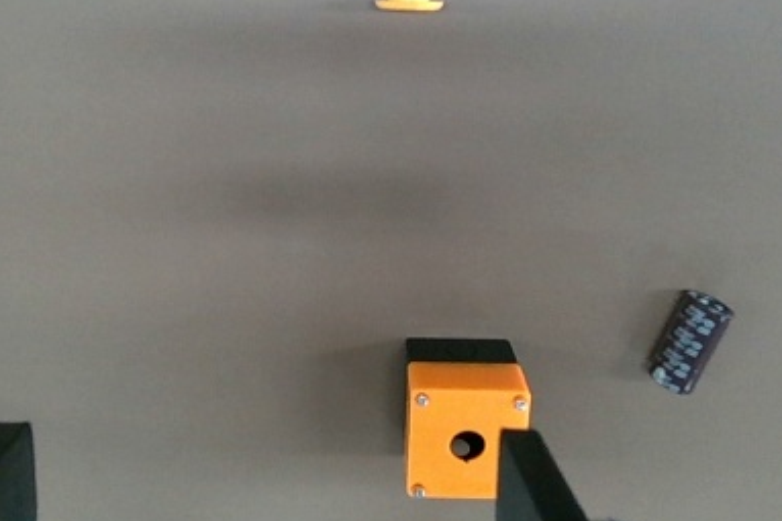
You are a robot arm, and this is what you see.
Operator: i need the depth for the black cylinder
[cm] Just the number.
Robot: 50.0
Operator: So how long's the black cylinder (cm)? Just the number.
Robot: 6.5
